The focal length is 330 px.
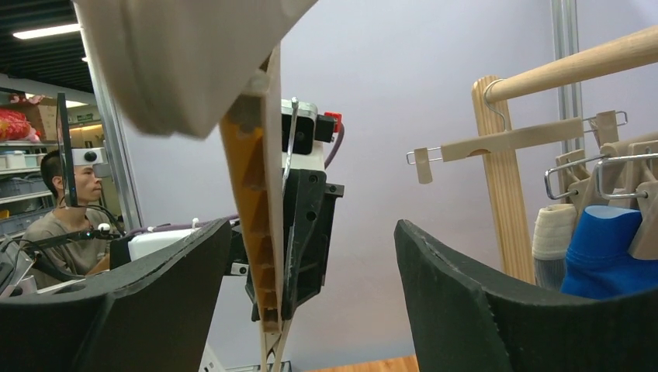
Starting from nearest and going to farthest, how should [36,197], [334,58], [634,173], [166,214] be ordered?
[634,173] < [334,58] < [166,214] < [36,197]

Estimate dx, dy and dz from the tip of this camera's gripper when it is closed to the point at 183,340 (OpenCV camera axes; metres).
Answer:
(-0.037, 0.028, -0.049)

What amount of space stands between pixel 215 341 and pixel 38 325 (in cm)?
87.6

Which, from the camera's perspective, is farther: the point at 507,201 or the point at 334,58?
the point at 334,58

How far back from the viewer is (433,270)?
97 mm

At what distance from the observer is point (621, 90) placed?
2.268 feet

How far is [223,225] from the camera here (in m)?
0.140

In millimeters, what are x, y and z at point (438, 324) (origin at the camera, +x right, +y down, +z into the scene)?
(32, 40, 94)

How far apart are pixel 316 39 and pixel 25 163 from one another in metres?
5.022

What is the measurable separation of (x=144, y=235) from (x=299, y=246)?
347mm

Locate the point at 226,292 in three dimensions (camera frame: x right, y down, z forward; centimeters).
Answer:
(-23.9, 26.1, 79.7)

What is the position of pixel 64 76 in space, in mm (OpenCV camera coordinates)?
(-3357, -1386, 4237)

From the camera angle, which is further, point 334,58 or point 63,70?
point 63,70

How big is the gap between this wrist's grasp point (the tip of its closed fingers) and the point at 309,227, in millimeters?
101

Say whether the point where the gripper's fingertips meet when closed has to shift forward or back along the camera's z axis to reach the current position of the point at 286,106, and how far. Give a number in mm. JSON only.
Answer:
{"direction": "forward", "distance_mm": 137}

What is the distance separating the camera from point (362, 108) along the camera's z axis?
743 mm

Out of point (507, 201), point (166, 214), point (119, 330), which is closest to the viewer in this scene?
point (119, 330)

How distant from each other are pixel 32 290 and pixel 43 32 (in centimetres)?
435.9

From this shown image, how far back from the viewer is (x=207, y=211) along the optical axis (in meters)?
0.779

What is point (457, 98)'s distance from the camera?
735mm

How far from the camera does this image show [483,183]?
2.491ft

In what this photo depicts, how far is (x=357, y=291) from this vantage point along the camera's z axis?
0.795 m

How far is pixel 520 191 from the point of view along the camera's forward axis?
1.697ft

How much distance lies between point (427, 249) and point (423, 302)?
0.018m

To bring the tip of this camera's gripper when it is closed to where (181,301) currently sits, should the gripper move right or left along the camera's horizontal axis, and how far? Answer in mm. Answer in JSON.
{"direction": "left", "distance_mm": 37}

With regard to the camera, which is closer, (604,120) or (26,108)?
(604,120)

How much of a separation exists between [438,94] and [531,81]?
0.351 meters
